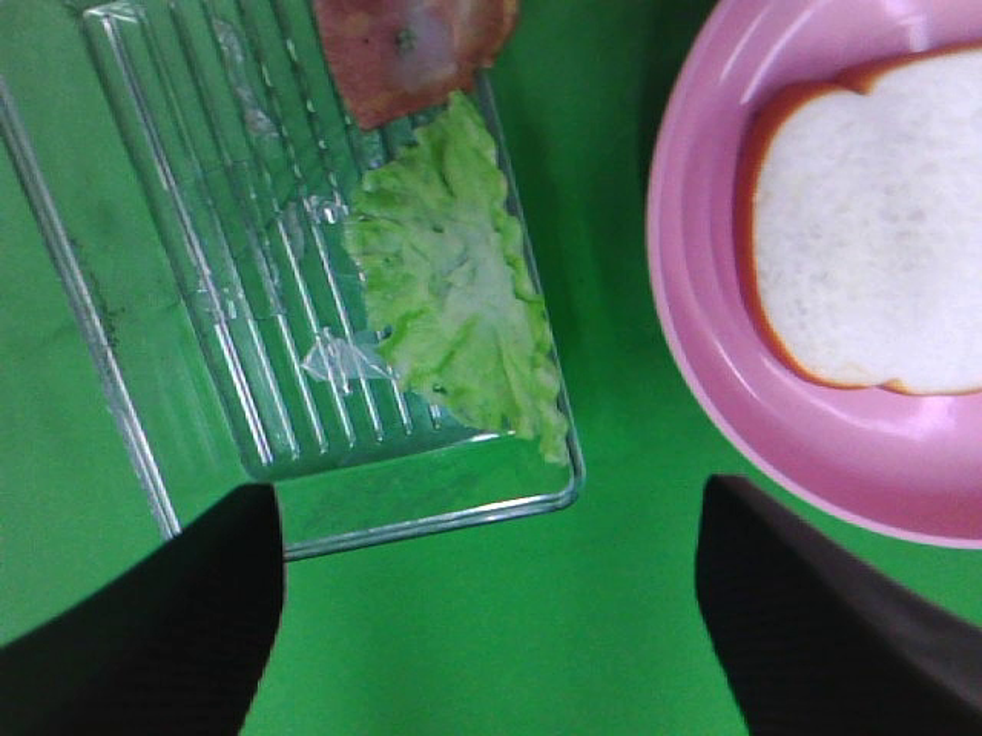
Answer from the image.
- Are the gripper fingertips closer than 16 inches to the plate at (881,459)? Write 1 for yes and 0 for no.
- 1
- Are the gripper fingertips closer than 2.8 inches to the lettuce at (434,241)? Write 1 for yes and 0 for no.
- 0
